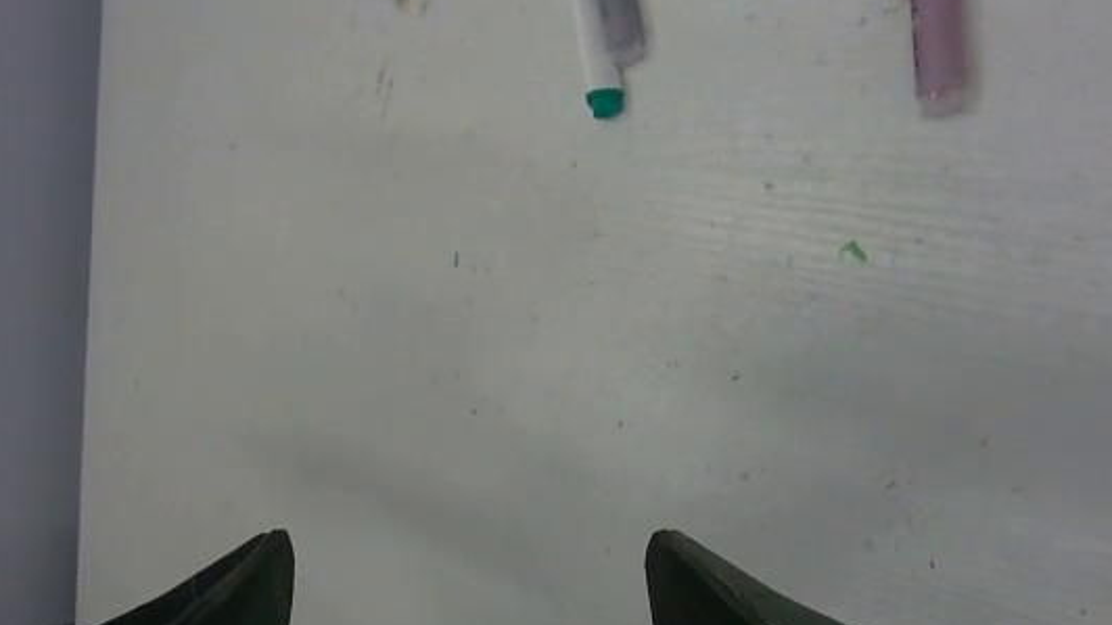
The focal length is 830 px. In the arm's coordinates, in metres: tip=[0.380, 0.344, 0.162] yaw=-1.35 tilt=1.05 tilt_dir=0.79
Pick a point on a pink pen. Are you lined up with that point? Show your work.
Pink pen: at (945, 72)
Spot straight below the gripper: (793, 453)
Gap right in the picture ≈ 0.043 m
Gap up in the picture ≈ 0.103 m
Picture right, in the arm's axes = (cos(yaw), sin(yaw)) = (cos(-1.35), sin(-1.35)) = (0.219, -0.976)
Picture up, in the arm's axes = (-sin(yaw), cos(yaw)) = (0.976, 0.219)
Move = gap right * picture right + gap up * picture up = 0.043 * (0.219, -0.976) + 0.103 * (0.976, 0.219) = (0.110, -0.019) m
Target = tip + move = (0.380, 0.344) + (0.110, -0.019) = (0.490, 0.325) m
Length of the move = sqrt(0.110^2 + (-0.019)^2) = 0.112 m
Lined up (within 0.02 m)? 0.112 >= 0.02, so no
